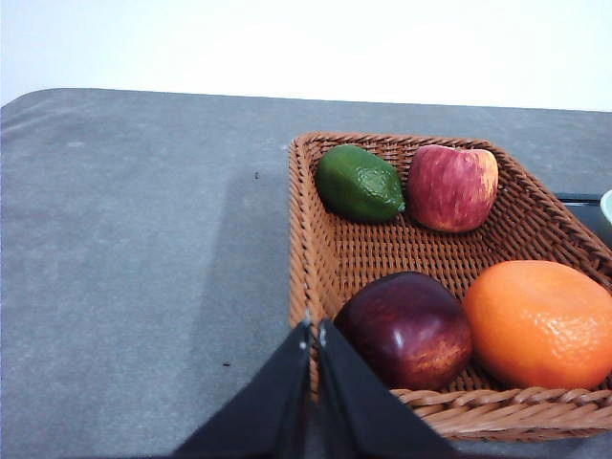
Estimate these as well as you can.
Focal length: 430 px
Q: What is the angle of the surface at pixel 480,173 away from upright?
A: 38°
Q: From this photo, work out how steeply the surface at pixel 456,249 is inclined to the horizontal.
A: 1°
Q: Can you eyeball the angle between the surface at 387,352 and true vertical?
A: 36°
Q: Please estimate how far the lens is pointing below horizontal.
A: 33°
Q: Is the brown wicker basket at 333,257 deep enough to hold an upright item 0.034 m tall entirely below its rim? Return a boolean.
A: true
